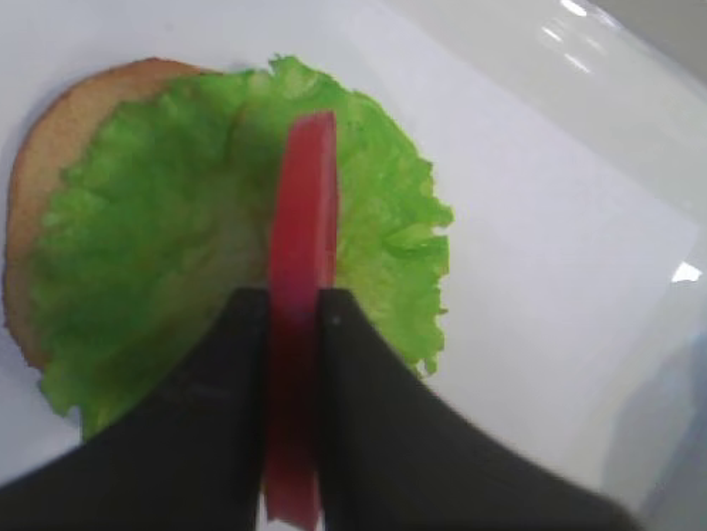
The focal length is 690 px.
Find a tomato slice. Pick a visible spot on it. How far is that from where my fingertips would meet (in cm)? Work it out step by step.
Where the fingertips would meet: pixel (292, 341), depth ≈ 12.2 cm
Tomato slice: pixel (303, 264), depth ≈ 11.2 cm
Forward = object depth - fingertip depth = 11.2 - 12.2 = -1.0 cm
Right of the fingertips ≈ 0.2 cm
Down from the fingertips ≈ -1.5 cm
Total distance = √(forward² + right² + down²) = √((-1.0)² + 0.2² + (-1.5)²) = 1.8 cm
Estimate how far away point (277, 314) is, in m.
0.111
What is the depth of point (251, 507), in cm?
9.2
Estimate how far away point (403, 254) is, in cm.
19.6
